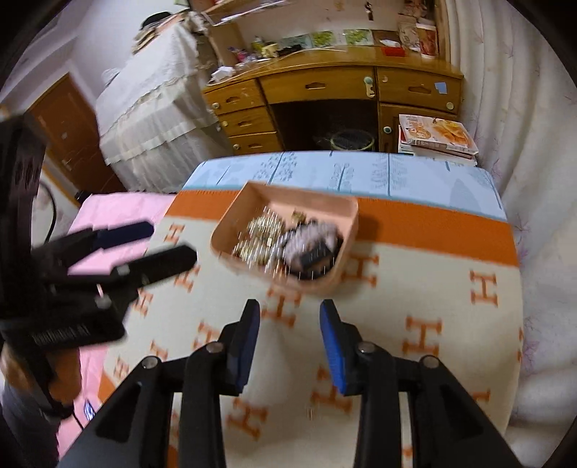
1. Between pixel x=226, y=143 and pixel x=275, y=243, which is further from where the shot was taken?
pixel x=226, y=143
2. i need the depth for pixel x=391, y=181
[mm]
318
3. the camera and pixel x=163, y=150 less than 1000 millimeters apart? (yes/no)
no
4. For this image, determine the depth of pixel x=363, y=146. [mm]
1010
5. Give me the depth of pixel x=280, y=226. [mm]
306
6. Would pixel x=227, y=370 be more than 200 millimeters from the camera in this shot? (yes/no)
no
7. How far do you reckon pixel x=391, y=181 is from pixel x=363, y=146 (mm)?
838
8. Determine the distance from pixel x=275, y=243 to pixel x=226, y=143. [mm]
1190
